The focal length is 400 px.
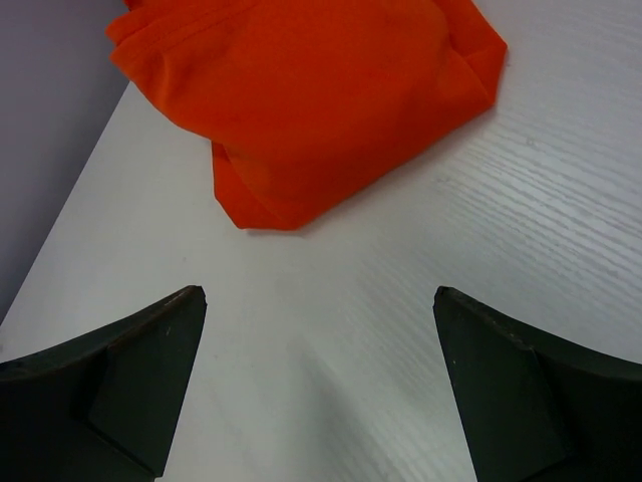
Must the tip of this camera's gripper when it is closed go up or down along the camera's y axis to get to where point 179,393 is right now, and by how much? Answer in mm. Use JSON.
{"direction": "down", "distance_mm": 27}

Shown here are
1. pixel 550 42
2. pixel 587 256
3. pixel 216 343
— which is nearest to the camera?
pixel 587 256

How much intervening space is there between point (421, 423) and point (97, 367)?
0.133 meters

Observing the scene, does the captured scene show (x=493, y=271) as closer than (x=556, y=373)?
No

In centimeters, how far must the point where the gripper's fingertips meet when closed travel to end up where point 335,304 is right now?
5.6

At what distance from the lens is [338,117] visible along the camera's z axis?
185 millimetres

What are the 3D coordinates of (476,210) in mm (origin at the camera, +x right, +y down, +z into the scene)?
(69, -13, 172)

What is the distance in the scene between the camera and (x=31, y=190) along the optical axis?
1.431ft

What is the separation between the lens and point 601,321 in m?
0.138

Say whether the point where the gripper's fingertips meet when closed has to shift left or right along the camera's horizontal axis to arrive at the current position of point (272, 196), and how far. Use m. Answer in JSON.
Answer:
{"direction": "left", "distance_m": 0.024}

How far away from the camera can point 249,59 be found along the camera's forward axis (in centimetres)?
20.7

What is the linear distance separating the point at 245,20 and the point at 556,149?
16.5cm

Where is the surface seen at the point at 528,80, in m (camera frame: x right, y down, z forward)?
(0.092, -0.069, 0.171)

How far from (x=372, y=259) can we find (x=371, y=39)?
3.99 inches

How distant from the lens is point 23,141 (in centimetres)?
40.8

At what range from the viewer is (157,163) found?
0.334 m

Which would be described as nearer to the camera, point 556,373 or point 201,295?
point 556,373

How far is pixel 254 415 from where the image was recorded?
217mm

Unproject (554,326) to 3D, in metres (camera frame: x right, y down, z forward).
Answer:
(0.088, 0.032, 0.145)

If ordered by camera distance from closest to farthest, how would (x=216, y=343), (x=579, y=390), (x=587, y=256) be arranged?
(x=579, y=390), (x=587, y=256), (x=216, y=343)

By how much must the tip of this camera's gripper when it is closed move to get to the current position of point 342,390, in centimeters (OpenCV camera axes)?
(1.2, 5.2, 4.0)

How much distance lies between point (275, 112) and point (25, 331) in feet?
1.313

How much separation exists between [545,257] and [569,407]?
0.327 feet

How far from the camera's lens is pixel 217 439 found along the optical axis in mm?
228

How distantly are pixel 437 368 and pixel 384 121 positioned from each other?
4.33 inches

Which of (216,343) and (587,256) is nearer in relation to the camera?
(587,256)

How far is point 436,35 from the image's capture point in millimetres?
171
